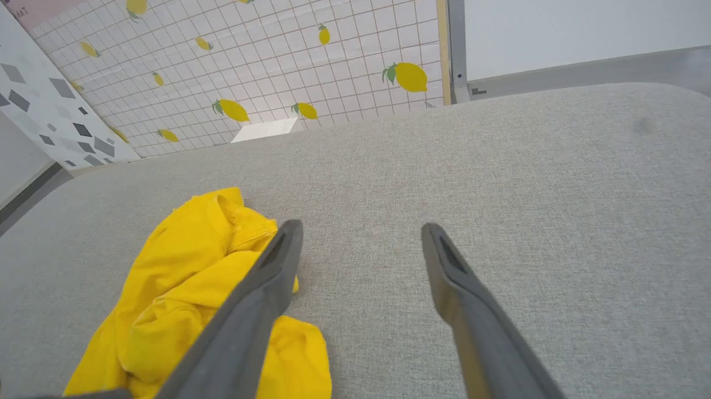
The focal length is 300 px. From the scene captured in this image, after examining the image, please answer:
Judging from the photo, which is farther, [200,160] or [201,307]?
[200,160]

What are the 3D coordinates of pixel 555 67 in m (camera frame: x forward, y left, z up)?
(0.911, -0.611, 0.403)

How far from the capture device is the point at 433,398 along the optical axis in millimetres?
168

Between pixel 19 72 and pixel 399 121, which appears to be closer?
pixel 399 121

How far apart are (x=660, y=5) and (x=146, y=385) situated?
4.062ft

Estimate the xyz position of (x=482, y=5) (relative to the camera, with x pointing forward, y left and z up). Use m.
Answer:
(0.826, -0.353, 0.539)

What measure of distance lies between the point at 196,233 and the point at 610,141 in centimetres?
37.2

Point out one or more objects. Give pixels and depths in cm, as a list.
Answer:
- garment (204,276): 20.8 cm
- wood-framed tiled wall panel (302,56): 83.8 cm

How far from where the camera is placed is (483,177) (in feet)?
0.905

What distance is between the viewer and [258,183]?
0.356 meters

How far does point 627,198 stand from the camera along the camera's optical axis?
0.736 ft

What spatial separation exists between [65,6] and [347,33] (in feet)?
2.757

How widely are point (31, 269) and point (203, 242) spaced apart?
329mm

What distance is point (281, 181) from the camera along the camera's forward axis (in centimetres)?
34.9

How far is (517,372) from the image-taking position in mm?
62

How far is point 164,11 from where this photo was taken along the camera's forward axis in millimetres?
801

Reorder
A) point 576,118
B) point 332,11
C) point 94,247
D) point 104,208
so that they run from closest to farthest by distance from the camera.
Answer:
point 576,118
point 94,247
point 104,208
point 332,11

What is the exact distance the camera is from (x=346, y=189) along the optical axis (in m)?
0.310
